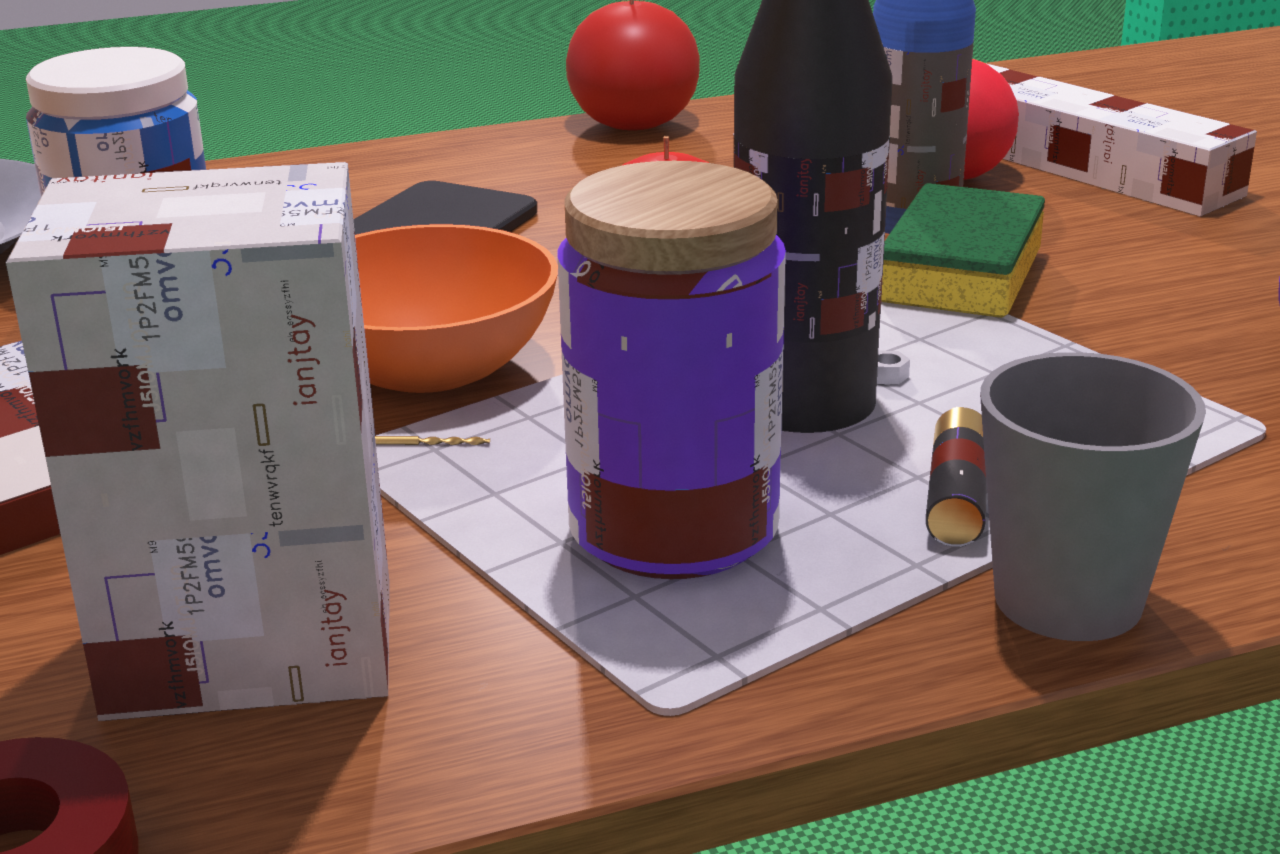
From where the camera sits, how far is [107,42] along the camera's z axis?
4.688 m

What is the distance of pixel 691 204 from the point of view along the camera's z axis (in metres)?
0.560

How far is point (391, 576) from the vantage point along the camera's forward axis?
2.004ft

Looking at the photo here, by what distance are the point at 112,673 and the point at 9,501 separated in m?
0.124

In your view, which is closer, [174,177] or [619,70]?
[174,177]

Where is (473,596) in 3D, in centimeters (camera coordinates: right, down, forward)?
(-5.8, 5.9, 59.9)

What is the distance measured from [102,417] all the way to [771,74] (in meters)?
0.278

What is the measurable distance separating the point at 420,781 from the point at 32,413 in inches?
10.61

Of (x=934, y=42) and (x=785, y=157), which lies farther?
(x=934, y=42)

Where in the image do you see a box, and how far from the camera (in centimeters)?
[1129, 145], 92.6 centimeters

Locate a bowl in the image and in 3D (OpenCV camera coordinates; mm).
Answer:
(448, 292), at (-88, -62, 793)

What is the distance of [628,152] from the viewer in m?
1.017

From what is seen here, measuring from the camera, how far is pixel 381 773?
51.5cm

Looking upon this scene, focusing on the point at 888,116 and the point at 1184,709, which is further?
the point at 888,116

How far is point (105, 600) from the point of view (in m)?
0.519

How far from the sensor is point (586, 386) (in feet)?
1.884

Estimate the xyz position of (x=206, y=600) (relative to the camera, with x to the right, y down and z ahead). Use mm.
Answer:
(-131, 52, 523)

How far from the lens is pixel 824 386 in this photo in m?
0.686

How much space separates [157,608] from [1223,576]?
0.358m
